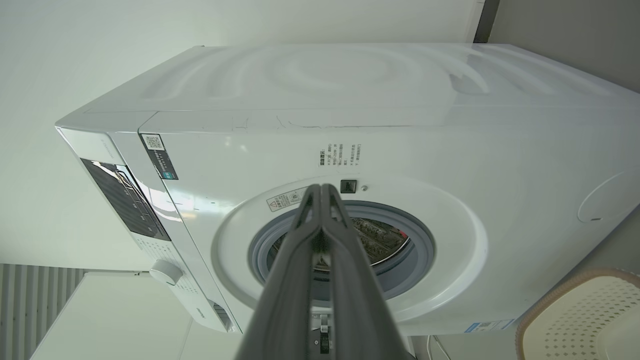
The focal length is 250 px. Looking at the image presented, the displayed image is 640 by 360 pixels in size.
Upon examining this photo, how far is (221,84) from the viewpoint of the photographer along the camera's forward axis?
1.269 feet

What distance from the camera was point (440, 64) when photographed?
0.486 meters

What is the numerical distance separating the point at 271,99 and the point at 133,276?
59.73 inches

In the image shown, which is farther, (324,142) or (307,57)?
(307,57)

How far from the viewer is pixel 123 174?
12.44 inches

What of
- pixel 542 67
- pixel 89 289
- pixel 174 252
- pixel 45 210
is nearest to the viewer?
pixel 174 252

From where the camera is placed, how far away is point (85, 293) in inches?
48.54

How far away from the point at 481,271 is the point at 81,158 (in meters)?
0.653

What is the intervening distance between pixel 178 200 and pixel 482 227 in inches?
17.57

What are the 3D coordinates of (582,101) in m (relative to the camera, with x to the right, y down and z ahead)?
(0.366, -0.105, 0.322)

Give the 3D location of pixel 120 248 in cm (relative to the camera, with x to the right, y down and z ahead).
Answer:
(-102.3, 36.7, 124.4)

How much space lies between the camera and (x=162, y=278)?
45.1 cm

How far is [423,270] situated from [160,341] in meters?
1.217

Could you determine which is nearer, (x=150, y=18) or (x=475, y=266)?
(x=475, y=266)

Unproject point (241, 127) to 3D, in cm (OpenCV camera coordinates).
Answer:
(-8.6, -5.6, 27.5)

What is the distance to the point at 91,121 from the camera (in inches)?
11.42

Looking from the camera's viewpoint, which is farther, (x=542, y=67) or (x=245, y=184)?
(x=542, y=67)

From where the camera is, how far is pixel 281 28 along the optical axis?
0.714 metres

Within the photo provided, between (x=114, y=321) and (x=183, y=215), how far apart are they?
1277 mm

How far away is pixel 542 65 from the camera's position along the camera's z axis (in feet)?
1.588

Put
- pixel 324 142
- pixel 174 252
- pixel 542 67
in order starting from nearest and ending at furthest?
1. pixel 324 142
2. pixel 174 252
3. pixel 542 67

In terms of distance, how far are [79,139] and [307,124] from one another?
0.277 metres

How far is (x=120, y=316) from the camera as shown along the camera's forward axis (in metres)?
1.155
